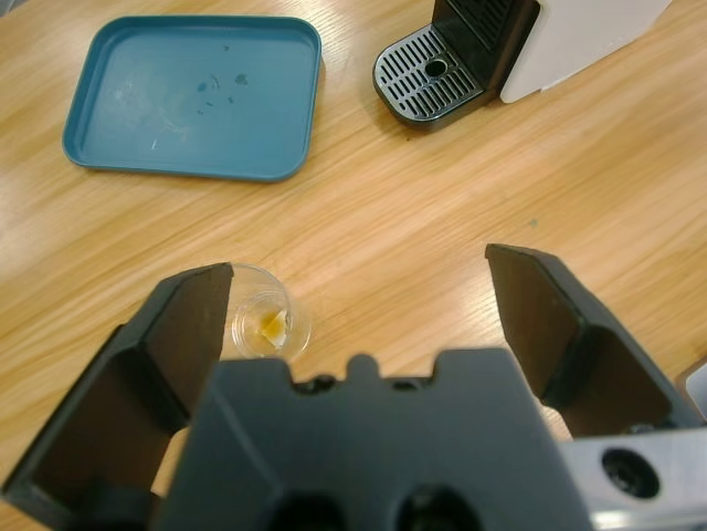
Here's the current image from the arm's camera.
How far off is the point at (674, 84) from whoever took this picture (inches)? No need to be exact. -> 12 inches.
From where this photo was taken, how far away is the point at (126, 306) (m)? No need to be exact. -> 0.29 metres.
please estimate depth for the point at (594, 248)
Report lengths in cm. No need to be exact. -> 28 centimetres.
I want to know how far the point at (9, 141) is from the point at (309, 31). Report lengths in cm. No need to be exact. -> 33 centimetres.
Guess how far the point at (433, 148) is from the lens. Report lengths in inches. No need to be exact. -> 12 inches.
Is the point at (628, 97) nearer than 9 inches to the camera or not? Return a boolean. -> False
